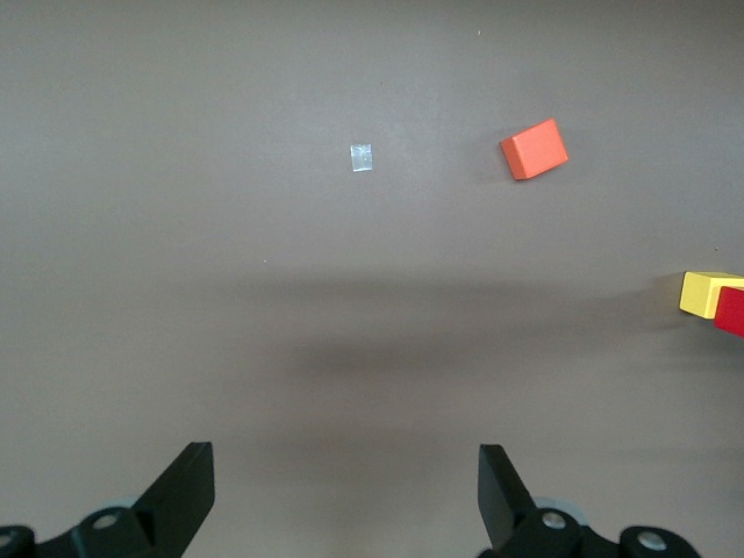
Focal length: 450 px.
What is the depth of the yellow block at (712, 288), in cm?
52.7
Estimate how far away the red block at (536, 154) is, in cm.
49.0
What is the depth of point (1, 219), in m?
0.550
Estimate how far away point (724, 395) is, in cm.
59.7
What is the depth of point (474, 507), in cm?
62.6
